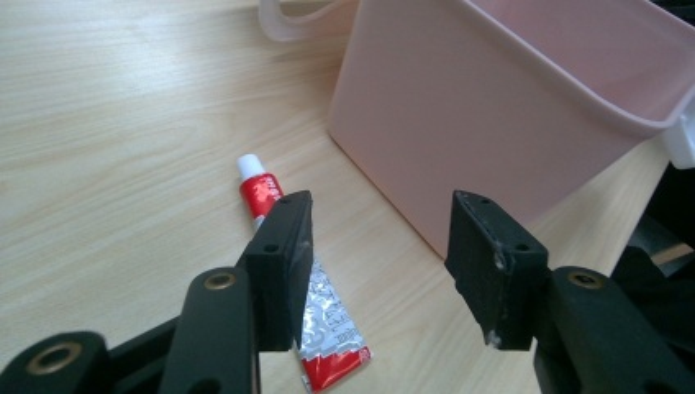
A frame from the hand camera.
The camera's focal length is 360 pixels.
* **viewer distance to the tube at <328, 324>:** 6.7 inches.
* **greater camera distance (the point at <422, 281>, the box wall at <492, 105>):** The point at <422, 281>.
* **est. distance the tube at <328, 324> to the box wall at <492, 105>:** 4.9 inches.
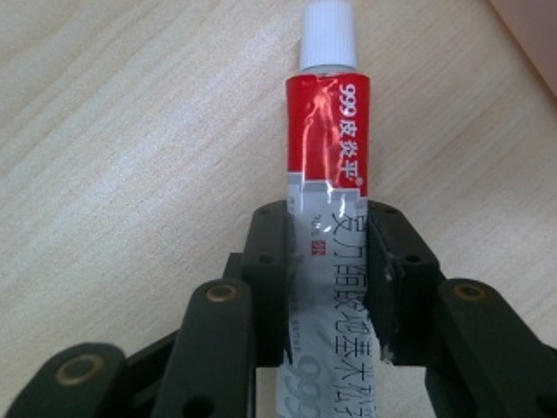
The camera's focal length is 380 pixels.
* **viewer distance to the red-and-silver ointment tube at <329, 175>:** 3.3 inches.
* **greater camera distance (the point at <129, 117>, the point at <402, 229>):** The point at <129, 117>.
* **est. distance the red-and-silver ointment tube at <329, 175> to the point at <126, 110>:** 2.4 inches.
